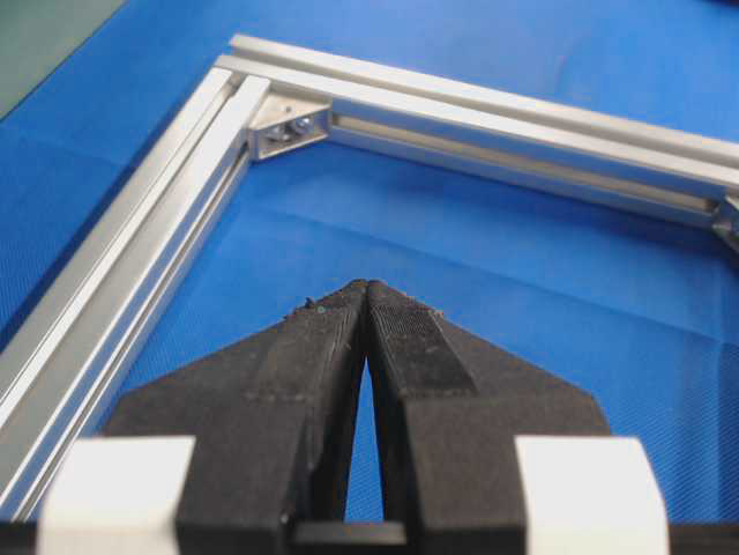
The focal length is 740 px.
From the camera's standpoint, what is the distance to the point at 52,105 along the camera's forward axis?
1.157 ft

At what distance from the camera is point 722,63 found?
1.338 feet

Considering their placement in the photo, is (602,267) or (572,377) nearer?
(572,377)

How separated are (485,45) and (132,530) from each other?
384 millimetres

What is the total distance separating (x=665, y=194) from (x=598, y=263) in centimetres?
4.6

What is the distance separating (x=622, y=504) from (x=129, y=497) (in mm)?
43

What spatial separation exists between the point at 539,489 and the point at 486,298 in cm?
22.9

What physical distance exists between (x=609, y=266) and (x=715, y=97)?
148mm

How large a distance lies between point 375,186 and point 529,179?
69 mm

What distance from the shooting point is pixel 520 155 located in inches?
12.79

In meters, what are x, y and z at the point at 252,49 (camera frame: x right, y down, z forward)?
(-0.048, -0.103, 0.340)

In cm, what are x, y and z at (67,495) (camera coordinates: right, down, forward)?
(-2.5, 2.0, 6.5)

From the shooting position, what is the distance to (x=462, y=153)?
0.33 m

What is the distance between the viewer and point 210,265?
11.59 inches

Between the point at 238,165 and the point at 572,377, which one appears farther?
the point at 238,165

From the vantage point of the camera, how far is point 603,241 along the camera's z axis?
31.5 cm

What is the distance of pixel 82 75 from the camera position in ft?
1.21

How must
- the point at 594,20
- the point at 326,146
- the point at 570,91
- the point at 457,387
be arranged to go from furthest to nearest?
the point at 594,20 > the point at 570,91 > the point at 326,146 > the point at 457,387

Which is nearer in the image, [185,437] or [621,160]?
[185,437]

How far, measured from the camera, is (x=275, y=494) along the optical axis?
6.4 centimetres

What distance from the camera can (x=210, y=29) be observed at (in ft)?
1.32

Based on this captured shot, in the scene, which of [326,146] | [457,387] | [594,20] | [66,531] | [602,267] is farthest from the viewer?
[594,20]

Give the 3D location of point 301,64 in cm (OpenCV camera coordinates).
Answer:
(-2.5, -9.6, 33.7)
